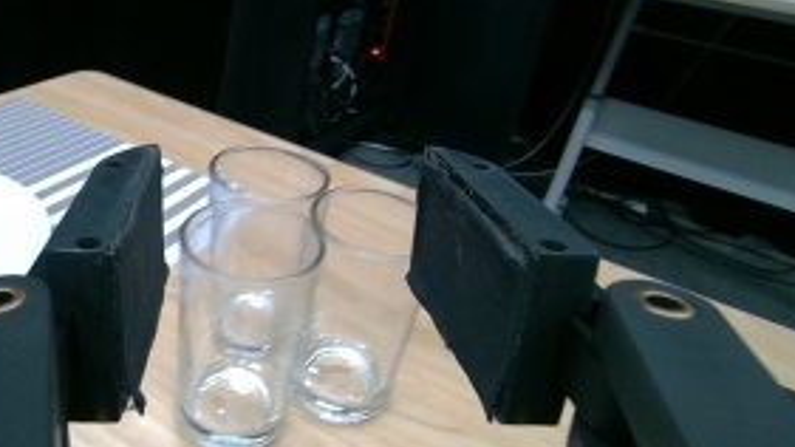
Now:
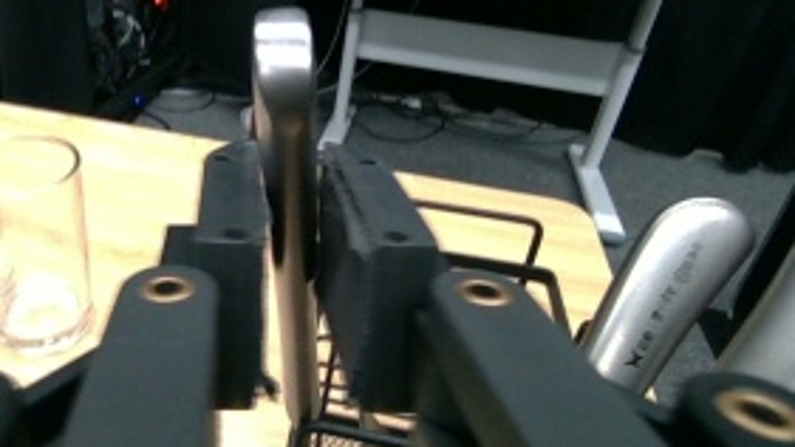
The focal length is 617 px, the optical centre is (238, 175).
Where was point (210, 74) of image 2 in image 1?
[410, 135]
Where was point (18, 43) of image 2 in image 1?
[241, 73]
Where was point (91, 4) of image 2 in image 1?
[316, 45]
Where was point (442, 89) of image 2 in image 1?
[677, 199]
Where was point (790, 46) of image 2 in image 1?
out of view
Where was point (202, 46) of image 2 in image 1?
[411, 104]
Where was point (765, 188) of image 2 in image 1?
out of view
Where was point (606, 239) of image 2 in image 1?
out of view
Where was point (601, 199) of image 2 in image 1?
out of view
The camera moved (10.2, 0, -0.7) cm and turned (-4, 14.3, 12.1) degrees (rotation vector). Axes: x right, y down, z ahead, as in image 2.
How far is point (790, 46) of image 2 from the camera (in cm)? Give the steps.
Same point in image 1: out of view, so can't triangulate
Depth by eye ≈ 165.9 cm
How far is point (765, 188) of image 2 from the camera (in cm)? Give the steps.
Same point in image 1: out of view, so can't triangulate
Depth by eye ≈ 175.7 cm
